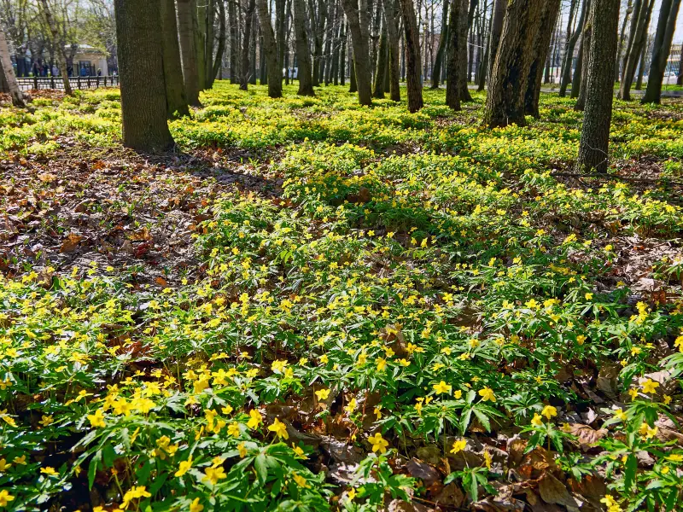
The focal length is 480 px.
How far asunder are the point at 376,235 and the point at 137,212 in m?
3.08

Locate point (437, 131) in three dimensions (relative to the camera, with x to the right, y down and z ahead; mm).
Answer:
(2015, -2602, 10046)

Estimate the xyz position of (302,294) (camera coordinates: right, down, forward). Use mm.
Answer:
(-325, 326, 4056)

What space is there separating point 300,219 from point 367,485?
12.6ft

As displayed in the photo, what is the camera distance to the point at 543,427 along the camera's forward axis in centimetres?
220

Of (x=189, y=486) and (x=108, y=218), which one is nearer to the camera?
(x=189, y=486)

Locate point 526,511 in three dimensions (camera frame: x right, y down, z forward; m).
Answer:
(0.83, 1.15, 2.15)

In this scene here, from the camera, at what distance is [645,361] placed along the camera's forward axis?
3042 mm

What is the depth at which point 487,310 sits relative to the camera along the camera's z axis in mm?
3536

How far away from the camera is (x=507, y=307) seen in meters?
3.16

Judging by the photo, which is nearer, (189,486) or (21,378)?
(189,486)

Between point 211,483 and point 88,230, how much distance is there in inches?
186

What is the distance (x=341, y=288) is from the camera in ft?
12.3

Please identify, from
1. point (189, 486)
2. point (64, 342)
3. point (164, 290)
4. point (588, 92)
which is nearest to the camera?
point (189, 486)

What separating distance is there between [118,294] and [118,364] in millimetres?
1367

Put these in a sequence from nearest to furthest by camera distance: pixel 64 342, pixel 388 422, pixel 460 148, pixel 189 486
pixel 189 486
pixel 388 422
pixel 64 342
pixel 460 148

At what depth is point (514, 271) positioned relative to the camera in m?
3.84

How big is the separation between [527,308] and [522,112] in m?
9.11

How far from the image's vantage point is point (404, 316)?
337 centimetres

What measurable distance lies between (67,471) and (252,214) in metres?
3.60

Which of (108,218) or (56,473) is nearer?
(56,473)

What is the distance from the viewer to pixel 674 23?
15511mm

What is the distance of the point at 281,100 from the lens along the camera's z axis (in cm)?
1765
